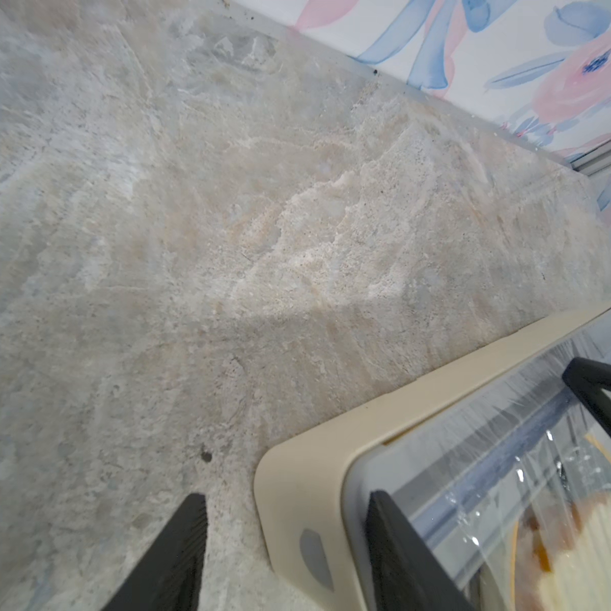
sideways offset of the plastic wrap @ 509,423 from fingertips: right: 9.3 centimetres
